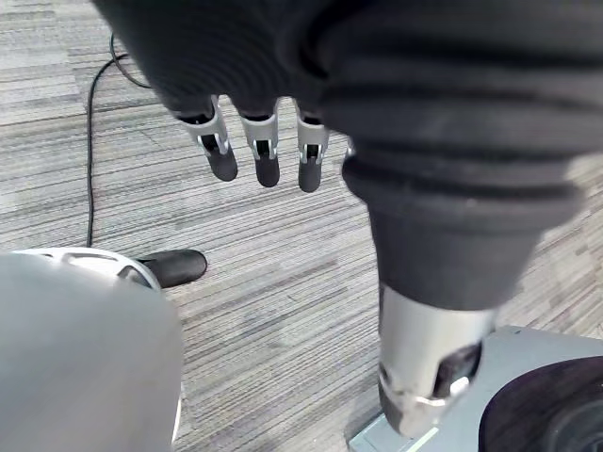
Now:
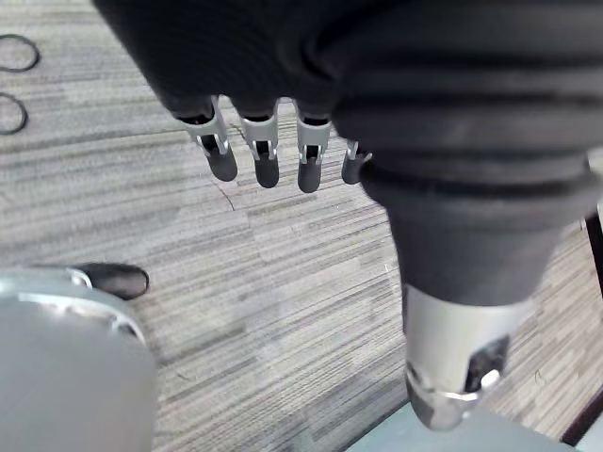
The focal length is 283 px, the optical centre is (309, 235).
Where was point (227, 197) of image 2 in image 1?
hidden
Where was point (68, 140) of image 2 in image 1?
hidden
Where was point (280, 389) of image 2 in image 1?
[368, 316]
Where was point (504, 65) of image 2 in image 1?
on the gripper
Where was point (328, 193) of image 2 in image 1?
hidden
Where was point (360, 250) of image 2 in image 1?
hidden
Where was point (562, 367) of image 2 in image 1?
out of view
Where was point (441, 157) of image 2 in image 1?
on the gripper
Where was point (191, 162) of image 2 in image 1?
[289, 117]
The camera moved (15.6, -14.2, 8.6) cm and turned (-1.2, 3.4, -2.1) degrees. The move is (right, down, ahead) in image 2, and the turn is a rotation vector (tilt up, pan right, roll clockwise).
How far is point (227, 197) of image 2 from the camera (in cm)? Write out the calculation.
Match in image 1: hidden, so can't triangulate
Estimated depth ~ 58.1 cm
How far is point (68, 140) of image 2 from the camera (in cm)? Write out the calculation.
Match in image 1: hidden, so can't triangulate
Estimated depth ~ 47.4 cm
